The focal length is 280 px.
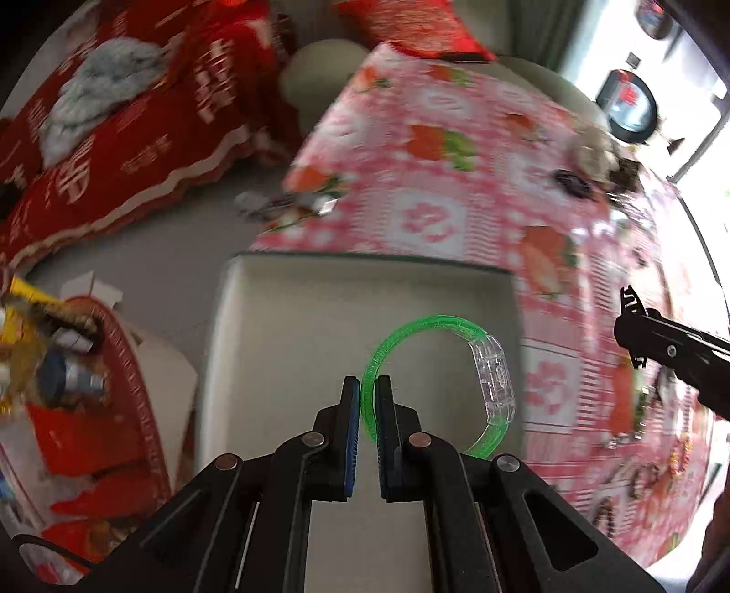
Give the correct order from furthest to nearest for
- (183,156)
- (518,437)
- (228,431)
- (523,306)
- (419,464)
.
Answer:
(183,156), (523,306), (228,431), (518,437), (419,464)

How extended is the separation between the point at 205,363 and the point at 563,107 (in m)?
0.710

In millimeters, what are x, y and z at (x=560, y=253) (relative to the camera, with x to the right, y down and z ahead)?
(198, -60, 236)

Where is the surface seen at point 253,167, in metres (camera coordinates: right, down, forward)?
(-0.438, -0.554, 0.917)

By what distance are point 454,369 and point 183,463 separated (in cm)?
21.3

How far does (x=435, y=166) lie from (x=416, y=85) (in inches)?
8.25

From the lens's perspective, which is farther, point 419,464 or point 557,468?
point 557,468

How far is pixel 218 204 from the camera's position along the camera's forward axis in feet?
2.895

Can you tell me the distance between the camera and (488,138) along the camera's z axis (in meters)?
0.290

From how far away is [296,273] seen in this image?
203 mm

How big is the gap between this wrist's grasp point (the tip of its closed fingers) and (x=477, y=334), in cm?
6.1

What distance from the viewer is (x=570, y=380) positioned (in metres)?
0.195

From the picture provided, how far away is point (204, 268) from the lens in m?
0.814

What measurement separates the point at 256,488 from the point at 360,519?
136mm

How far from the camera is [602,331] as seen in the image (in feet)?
0.688

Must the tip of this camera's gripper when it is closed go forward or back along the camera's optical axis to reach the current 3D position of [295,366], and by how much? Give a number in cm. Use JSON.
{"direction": "forward", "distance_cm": 6.2}

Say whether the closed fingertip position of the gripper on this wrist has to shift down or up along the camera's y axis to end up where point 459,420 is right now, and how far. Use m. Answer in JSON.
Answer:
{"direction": "down", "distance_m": 0.042}

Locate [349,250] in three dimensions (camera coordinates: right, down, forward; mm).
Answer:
(-15, -51, 232)

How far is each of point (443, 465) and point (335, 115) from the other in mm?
352

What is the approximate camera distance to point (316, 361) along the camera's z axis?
193 mm

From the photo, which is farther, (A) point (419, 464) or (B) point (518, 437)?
(B) point (518, 437)

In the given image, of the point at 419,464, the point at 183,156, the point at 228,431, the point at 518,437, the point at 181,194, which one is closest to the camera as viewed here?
the point at 419,464

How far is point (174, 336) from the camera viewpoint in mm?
751

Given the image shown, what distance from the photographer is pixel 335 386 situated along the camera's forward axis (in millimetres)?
188

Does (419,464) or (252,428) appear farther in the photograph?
(252,428)

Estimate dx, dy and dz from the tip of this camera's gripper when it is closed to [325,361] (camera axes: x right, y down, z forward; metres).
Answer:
(-0.030, 0.000, 0.063)

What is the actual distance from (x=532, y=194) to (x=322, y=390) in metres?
0.296
